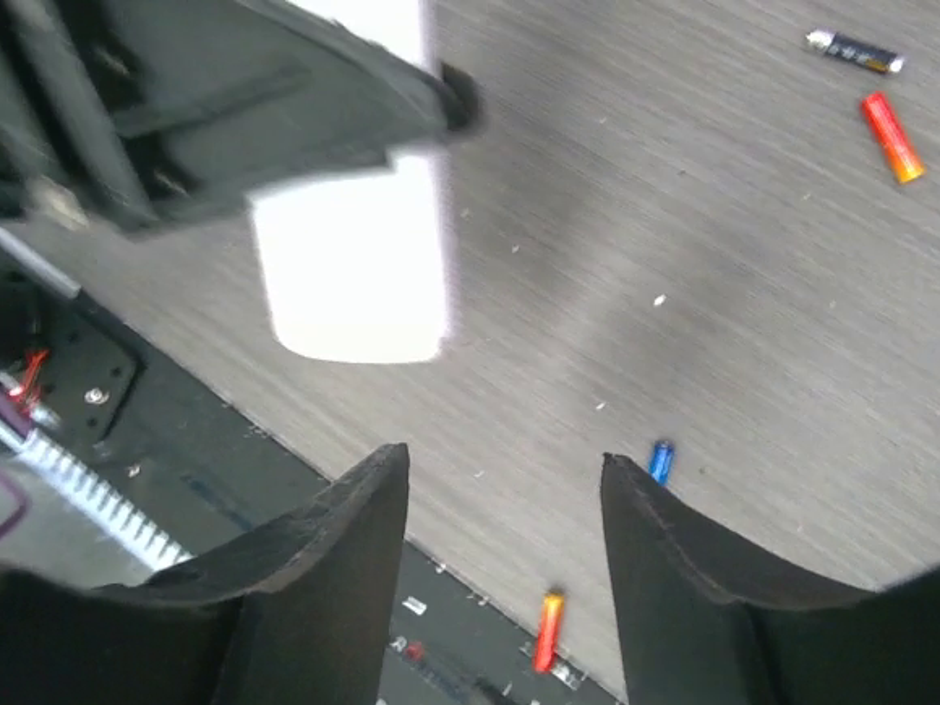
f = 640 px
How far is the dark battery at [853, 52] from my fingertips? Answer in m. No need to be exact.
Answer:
The dark battery at [853, 52] is 0.27 m away.
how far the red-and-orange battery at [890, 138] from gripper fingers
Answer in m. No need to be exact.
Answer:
I'd put it at 0.25 m.
